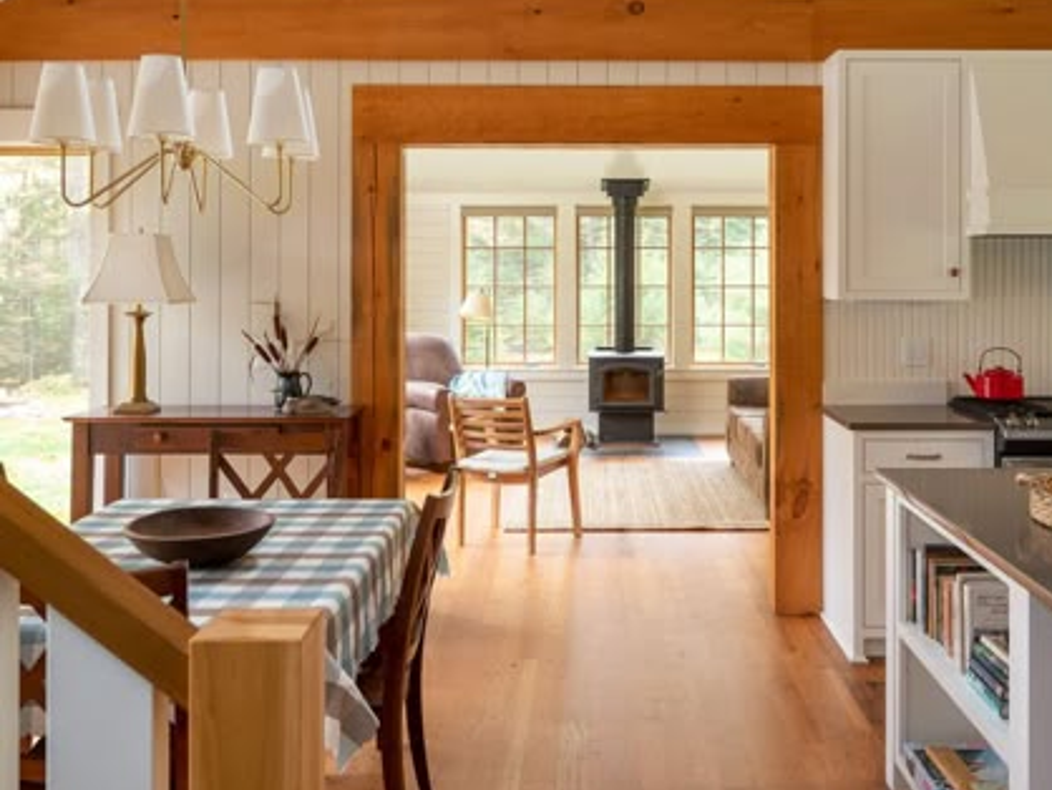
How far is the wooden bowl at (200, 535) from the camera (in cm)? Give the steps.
Opposite edges: (125, 531), (269, 531)
Physical size ≈ 33.9 cm
Apparent size = 269 - 125 = 144 px
Focal length ≈ 1200 px
Distance = focal length × physical size / apparent size = 1200 × 33.9 / 144 = 282.5 cm
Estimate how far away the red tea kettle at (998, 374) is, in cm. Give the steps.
Opposite edges: (963, 377), (1024, 377)
Physical size ≈ 24.5 cm
Apparent size = 1024 - 963 = 61 px
Distance = focal length × physical size / apparent size = 1200 × 24.5 / 61 = 482.0 cm
